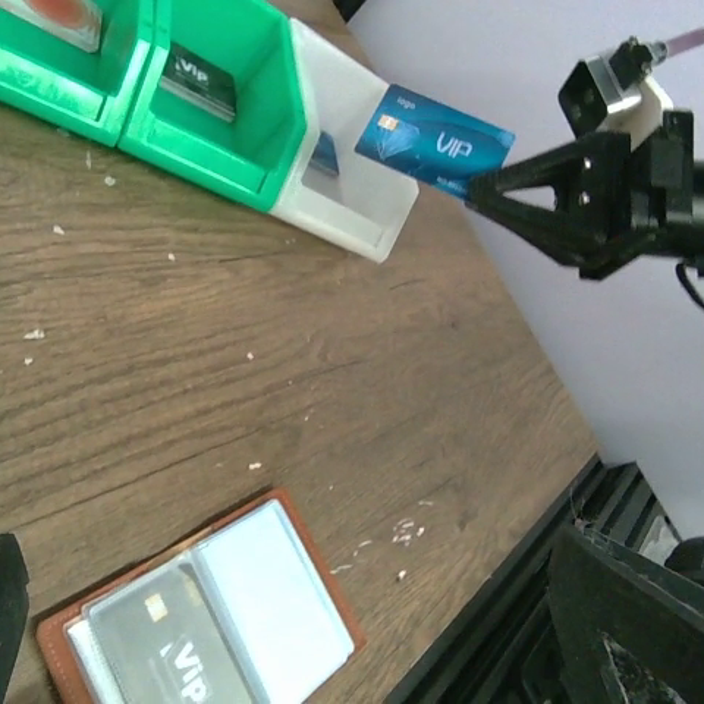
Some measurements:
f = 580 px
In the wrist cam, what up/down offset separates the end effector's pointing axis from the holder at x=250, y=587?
16.6cm down relative to the gripper axis.
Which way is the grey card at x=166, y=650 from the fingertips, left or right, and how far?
Estimate: 5.5cm to the left.
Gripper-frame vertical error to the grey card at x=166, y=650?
The up/down offset of the grey card at x=166, y=650 from the tool axis, in the gripper's frame, is 16.2cm down.
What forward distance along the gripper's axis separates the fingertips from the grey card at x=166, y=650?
About 11.0cm, forward only.
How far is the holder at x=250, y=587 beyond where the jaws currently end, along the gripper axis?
Approx. 15.2cm.
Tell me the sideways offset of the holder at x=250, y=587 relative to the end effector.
1.9cm to the left to line up with the holder at x=250, y=587.
